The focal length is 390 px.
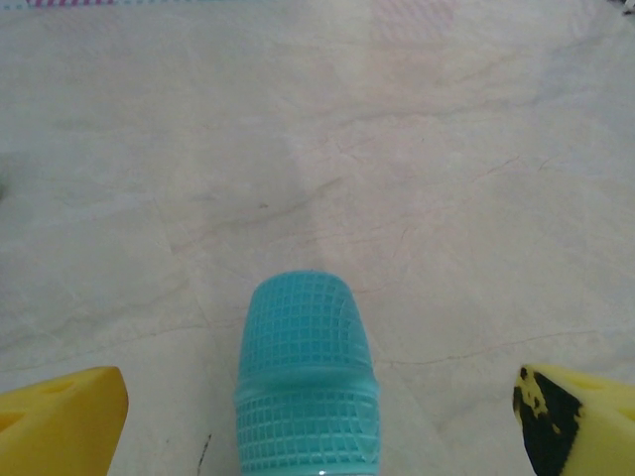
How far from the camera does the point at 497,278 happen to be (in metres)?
0.17

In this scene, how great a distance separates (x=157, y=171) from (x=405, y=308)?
157 mm

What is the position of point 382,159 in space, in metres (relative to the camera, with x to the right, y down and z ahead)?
(0.040, -0.046, 0.223)

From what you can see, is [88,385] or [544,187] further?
[544,187]

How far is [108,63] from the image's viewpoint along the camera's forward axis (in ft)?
0.99

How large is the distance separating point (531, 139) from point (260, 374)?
0.21 metres

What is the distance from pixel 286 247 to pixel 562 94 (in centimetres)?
21.4

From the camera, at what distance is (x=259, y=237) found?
19.2 centimetres

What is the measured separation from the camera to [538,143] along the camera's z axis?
0.23 meters

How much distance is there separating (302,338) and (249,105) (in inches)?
7.54

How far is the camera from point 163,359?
156 mm

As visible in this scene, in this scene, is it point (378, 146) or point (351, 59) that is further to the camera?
point (351, 59)

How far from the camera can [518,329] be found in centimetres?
15.8

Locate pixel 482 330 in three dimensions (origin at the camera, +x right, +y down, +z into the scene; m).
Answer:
(0.069, 0.037, 0.159)

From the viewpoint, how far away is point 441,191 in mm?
206

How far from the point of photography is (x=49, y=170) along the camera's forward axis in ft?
0.75

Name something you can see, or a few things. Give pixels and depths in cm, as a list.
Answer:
- pen [309,377]: 10.7 cm

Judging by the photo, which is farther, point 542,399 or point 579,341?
point 579,341
